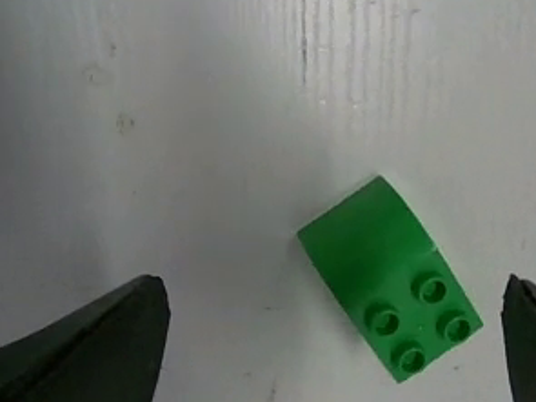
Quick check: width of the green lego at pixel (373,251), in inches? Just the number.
1.2

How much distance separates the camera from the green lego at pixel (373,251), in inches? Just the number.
7.9

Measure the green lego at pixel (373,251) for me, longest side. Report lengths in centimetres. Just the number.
5.3

